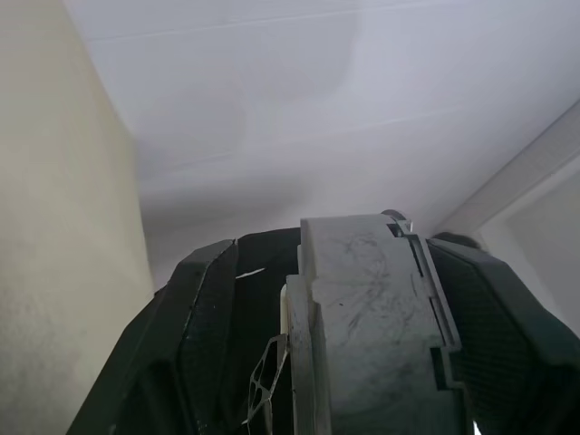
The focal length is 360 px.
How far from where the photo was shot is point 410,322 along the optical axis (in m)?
0.077

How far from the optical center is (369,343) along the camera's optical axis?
75mm

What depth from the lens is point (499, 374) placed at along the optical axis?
67 mm

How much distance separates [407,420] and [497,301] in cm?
2.9

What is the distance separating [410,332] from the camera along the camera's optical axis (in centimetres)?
7.6

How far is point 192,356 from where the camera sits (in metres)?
0.064

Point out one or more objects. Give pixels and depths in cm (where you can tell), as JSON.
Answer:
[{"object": "pale counter", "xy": [54, 227]}, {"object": "white wall", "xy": [298, 108]}, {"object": "grey motor housing", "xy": [367, 308], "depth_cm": 8.0}]

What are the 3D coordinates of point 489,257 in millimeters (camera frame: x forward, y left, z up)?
(84, -47, -9)

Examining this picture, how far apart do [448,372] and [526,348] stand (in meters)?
0.016

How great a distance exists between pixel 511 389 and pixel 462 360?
1.2 cm

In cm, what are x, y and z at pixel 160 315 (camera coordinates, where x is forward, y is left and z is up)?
(7.0, 2.5, -1.9)

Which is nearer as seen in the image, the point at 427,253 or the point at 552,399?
the point at 552,399

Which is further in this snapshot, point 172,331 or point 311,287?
point 311,287

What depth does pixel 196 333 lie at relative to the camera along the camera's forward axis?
6.7 centimetres

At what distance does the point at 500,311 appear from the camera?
68 mm

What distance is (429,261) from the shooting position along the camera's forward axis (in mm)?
89

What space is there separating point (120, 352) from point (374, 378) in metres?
0.049
